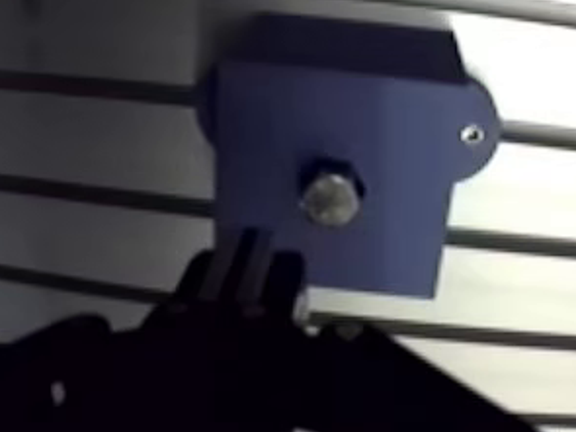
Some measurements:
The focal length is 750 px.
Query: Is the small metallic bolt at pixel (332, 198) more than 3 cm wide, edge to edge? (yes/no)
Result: no
